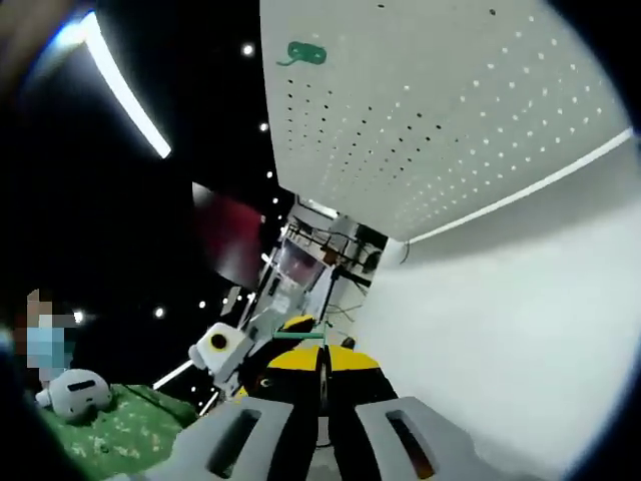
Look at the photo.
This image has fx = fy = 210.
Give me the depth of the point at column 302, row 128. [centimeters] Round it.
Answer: 29 cm from the camera.
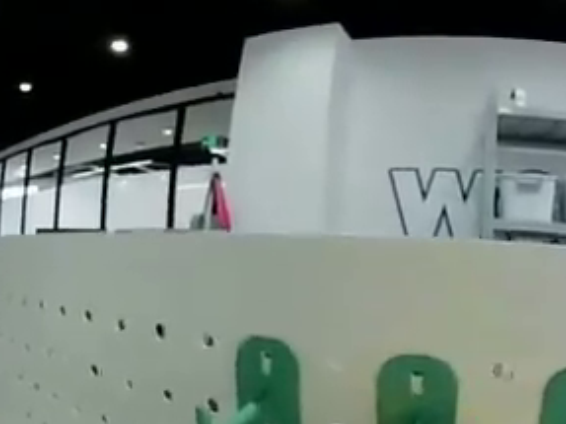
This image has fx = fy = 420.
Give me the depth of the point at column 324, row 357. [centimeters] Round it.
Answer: 13 cm from the camera.
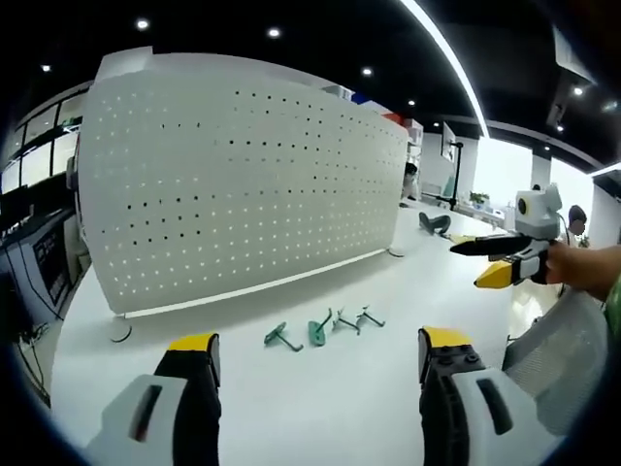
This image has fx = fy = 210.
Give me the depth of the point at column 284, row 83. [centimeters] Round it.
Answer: 26 cm from the camera.
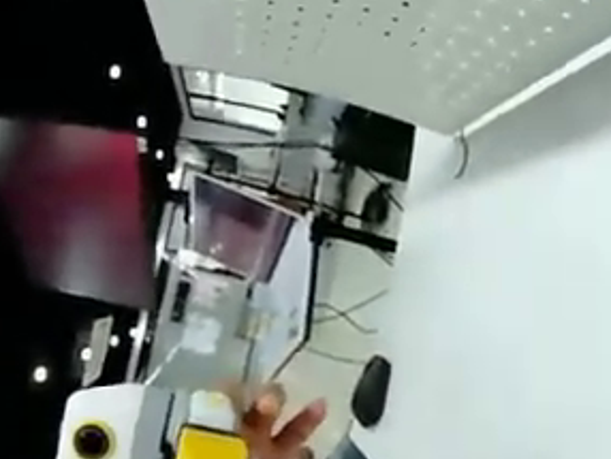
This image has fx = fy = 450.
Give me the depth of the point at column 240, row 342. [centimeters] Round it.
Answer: 606 cm from the camera.
